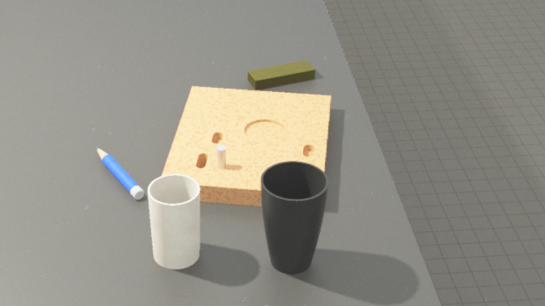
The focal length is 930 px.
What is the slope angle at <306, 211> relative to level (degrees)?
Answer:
87
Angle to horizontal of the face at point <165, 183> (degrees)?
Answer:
89
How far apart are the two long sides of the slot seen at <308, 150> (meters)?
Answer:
0.012
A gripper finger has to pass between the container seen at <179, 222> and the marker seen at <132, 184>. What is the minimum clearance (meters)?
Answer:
0.076
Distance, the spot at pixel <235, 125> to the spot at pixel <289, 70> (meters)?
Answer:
0.160
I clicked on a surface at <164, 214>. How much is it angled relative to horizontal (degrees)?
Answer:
89
